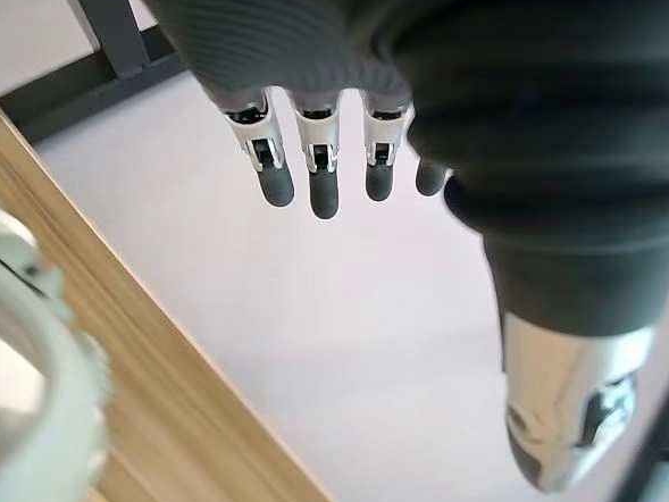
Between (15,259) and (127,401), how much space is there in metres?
0.061

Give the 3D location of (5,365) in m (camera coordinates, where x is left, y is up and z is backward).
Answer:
(0.081, -0.028, -0.087)

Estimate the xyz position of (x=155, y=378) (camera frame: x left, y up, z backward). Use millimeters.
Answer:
(67, -48, -132)

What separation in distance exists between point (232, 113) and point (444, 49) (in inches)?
3.02

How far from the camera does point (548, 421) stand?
67mm

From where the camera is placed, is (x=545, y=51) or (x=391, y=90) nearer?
(x=545, y=51)

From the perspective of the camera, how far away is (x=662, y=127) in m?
0.037

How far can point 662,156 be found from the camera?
38 millimetres

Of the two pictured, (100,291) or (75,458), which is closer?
(75,458)

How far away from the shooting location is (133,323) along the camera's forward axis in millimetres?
133

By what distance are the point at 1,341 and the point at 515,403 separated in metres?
0.124

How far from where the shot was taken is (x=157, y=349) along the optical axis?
0.134 meters

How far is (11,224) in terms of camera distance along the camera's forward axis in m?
0.123

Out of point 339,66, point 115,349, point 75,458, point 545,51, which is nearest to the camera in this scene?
point 545,51

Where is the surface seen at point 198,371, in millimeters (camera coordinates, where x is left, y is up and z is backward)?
(53, -47, -136)

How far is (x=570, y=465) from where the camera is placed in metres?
0.070

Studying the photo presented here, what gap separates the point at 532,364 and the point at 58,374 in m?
0.112

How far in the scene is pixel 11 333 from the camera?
0.091 m

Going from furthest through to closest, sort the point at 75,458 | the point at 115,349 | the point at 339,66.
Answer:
1. the point at 115,349
2. the point at 75,458
3. the point at 339,66

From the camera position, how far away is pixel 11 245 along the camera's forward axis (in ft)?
0.390

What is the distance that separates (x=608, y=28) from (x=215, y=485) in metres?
0.164
